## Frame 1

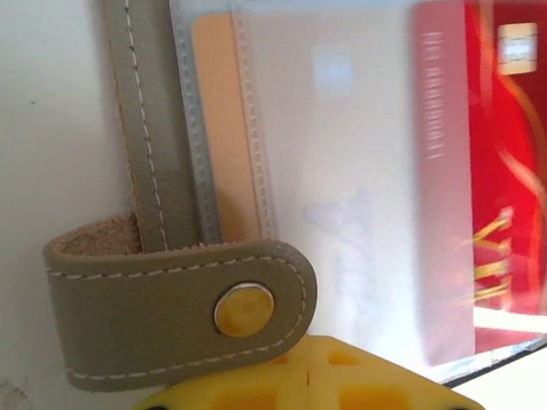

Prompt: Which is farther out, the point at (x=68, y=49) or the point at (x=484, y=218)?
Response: the point at (x=484, y=218)

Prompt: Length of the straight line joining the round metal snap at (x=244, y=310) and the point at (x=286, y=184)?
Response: 2.6cm

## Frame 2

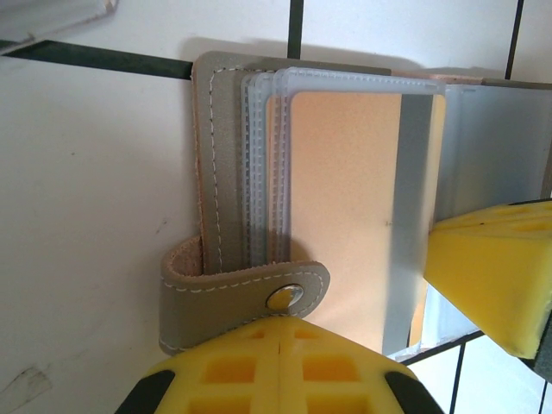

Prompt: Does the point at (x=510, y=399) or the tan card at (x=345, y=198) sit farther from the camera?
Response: the point at (x=510, y=399)

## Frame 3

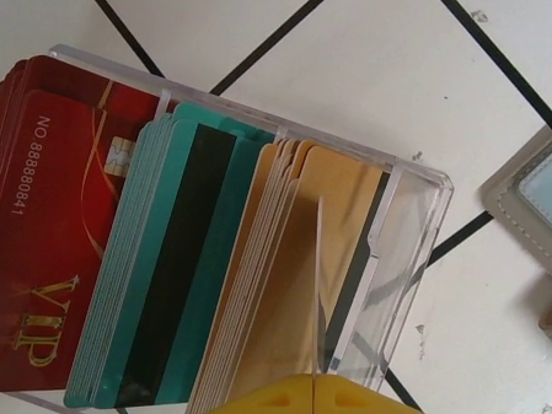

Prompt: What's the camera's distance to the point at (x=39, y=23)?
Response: 21.3cm

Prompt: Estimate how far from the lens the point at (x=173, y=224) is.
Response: 13.3cm

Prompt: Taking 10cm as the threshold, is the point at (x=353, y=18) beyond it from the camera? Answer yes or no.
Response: yes

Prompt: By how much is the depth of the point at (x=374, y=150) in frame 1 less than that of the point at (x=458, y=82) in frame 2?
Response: 2.0cm

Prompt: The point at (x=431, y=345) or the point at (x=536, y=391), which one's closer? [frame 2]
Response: the point at (x=431, y=345)

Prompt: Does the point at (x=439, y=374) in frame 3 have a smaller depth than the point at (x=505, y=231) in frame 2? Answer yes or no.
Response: no

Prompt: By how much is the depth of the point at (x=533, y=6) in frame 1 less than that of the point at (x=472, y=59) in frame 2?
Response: 2.6cm

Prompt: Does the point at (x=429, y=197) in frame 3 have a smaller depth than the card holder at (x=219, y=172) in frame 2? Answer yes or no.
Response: no

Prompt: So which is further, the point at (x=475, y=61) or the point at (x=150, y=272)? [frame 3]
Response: the point at (x=475, y=61)

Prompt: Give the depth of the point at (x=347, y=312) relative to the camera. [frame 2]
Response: 10.0cm

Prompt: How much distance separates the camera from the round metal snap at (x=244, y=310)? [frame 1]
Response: 6.9cm

